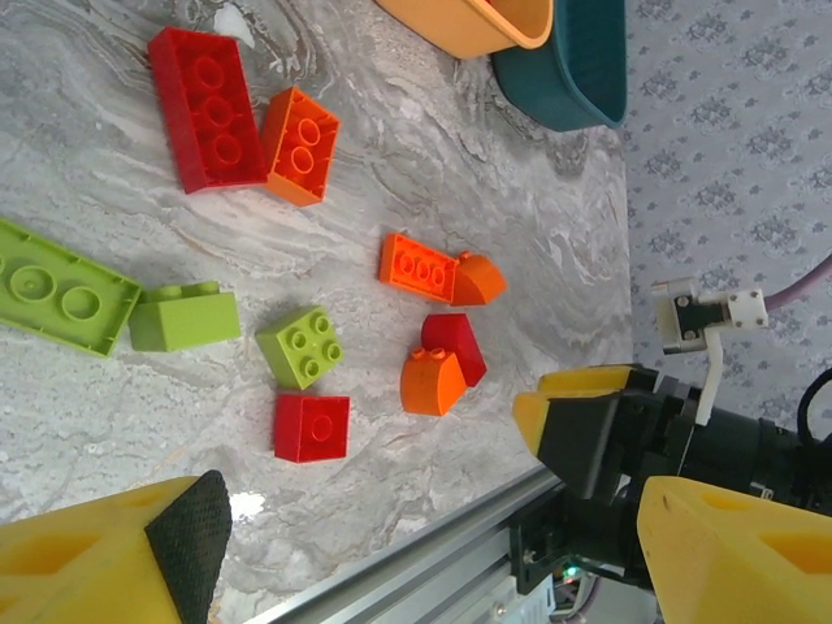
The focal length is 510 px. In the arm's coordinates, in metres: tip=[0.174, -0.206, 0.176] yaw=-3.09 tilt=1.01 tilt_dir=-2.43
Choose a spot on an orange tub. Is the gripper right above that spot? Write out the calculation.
Orange tub: at (469, 29)
Spot straight below the gripper: (97, 430)
Gap right in the picture ≈ 0.187 m
Gap up in the picture ≈ 0.244 m
Picture right, in the arm's axes = (cos(yaw), sin(yaw)) = (cos(-3.09), sin(-3.09)) = (-0.999, -0.052)
Picture up, in the arm's axes = (-sin(yaw), cos(yaw)) = (0.052, -0.999)
Move = gap right × picture right + gap up × picture up = 0.187 × (-0.999, -0.052) + 0.244 × (0.052, -0.999) = (-0.174, -0.253) m
Goal = tip + move = (0.174, -0.206) + (-0.174, -0.253) = (0.000, -0.459) m
Distance to move = √((-0.174)² + (-0.253)²) = 0.307 m
Lined up (within 0.02 m)? 0.307 ≥ 0.02, so no
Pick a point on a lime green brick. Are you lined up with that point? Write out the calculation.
Lime green brick: at (299, 345)
Spot straight below the gripper: (97, 430)
Gap right in the picture ≈ 0.080 m
Gap up in the picture ≈ 0.035 m
Picture right, in the arm's axes = (cos(yaw), sin(yaw)) = (cos(-3.09), sin(-3.09)) = (-0.999, -0.052)
Picture up, in the arm's axes = (-sin(yaw), cos(yaw)) = (0.052, -0.999)
Move = gap right × picture right + gap up × picture up = 0.080 × (-0.999, -0.052) + 0.035 × (0.052, -0.999) = (-0.078, -0.039) m
Goal = tip + move = (0.174, -0.206) + (-0.078, -0.039) = (0.096, -0.245) m
Distance to move = √((-0.078)² + (-0.039)²) = 0.087 m
Lined up (within 0.02 m)? 0.087 ≥ 0.02, so no
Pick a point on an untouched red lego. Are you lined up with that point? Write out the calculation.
Untouched red lego: at (198, 68)
Spot straight below the gripper: (97, 430)
Gap right in the picture ≈ 0.022 m
Gap up in the picture ≈ 0.149 m
Picture right, in the arm's axes = (cos(yaw), sin(yaw)) = (cos(-3.09), sin(-3.09)) = (-0.999, -0.052)
Picture up, in the arm's axes = (-sin(yaw), cos(yaw)) = (0.052, -0.999)
Move = gap right × picture right + gap up × picture up = 0.022 × (-0.999, -0.052) + 0.149 × (0.052, -0.999) = (-0.014, -0.150) m
Goal = tip + move = (0.174, -0.206) + (-0.014, -0.150) = (0.160, -0.356) m
Distance to move = √((-0.014)² + (-0.150)²) = 0.151 m
Lined up (within 0.02 m)? 0.151 ≥ 0.02, so no
